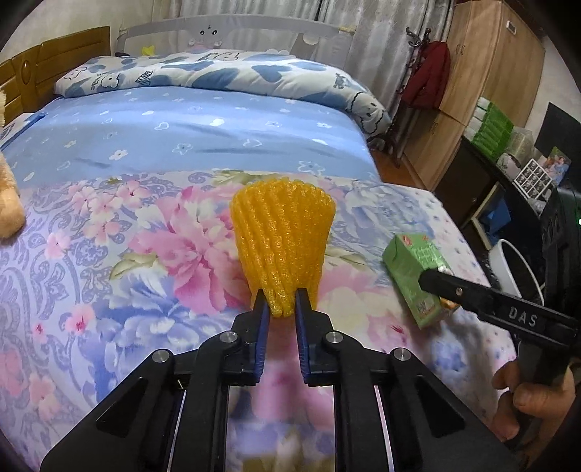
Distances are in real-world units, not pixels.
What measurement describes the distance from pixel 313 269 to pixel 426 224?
0.24 m

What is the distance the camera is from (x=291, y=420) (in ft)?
0.35

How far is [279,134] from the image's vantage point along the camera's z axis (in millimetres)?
440

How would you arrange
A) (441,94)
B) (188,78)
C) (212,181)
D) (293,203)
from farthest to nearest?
(441,94) > (188,78) > (212,181) > (293,203)

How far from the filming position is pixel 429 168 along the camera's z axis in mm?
1463

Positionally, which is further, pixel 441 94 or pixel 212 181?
pixel 441 94

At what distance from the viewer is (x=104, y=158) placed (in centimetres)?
32.7

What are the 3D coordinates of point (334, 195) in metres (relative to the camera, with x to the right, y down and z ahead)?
(0.066, -0.052, 0.264)

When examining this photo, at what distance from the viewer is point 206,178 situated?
243mm

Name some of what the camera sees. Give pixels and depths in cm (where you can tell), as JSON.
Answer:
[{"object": "cartoon-print duvet", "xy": [218, 71], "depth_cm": 70.3}, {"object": "plain blue sheet", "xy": [203, 134], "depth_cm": 41.9}, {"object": "green milk carton", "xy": [414, 269], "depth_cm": 16.8}, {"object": "floral quilt", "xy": [109, 261], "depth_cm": 15.3}, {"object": "orange foam fruit net", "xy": [281, 238]}]

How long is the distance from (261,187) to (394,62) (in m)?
2.31

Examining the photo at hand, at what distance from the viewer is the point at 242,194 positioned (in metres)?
0.13

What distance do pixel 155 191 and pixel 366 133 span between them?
77.6 centimetres

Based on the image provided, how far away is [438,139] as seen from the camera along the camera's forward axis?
4.391 feet

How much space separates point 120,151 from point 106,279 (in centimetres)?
34.6

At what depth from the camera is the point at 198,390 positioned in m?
0.05

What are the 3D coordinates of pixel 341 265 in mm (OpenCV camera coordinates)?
(56, 24, 196)

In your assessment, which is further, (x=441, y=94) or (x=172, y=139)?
(x=441, y=94)
